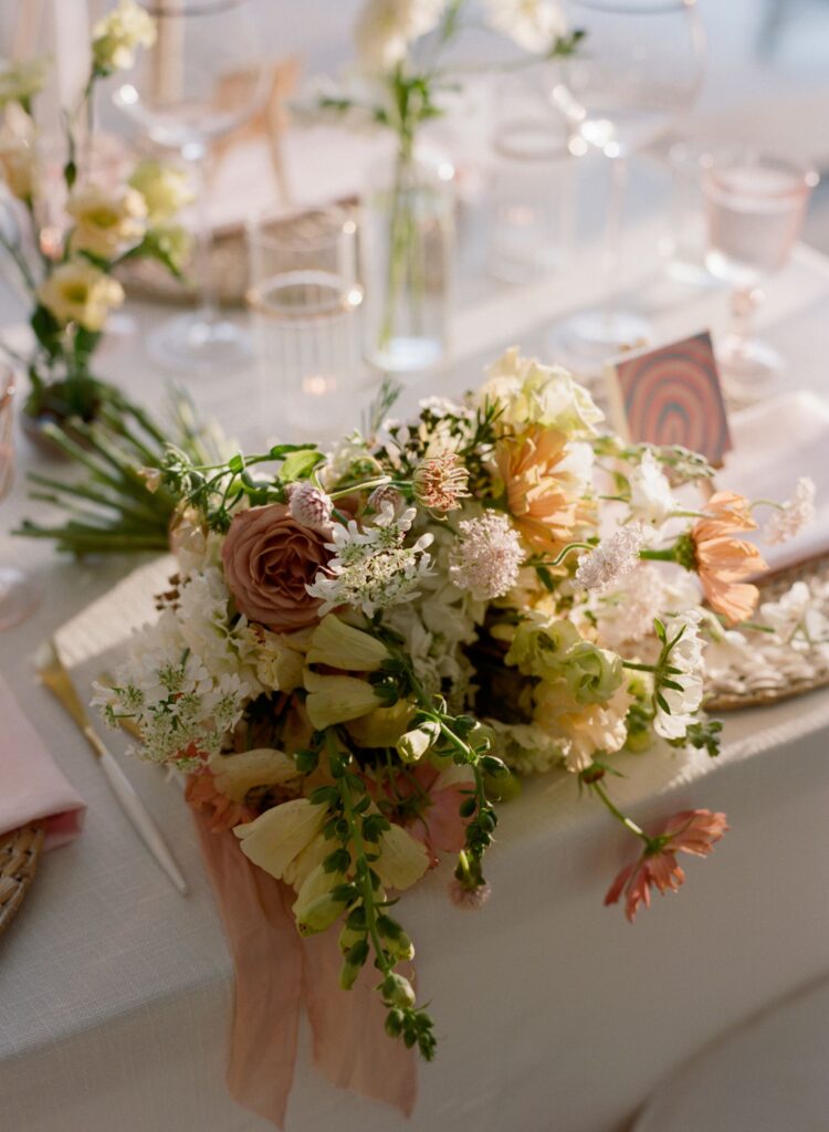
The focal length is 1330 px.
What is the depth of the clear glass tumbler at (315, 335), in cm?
124.1
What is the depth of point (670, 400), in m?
1.03
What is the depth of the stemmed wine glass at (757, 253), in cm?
128.3
